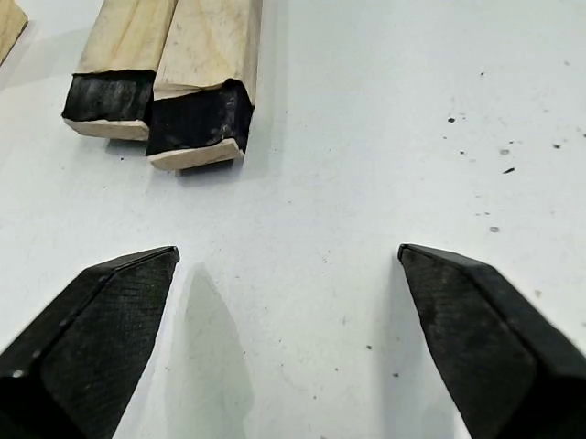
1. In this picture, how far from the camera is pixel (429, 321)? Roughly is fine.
About 3 inches
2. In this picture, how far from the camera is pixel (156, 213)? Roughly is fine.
About 5 inches
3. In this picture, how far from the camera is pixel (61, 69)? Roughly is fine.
About 7 inches
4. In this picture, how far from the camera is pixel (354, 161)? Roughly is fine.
About 5 inches
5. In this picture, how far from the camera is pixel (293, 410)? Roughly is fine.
About 4 inches
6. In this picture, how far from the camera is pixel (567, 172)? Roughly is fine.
About 4 inches
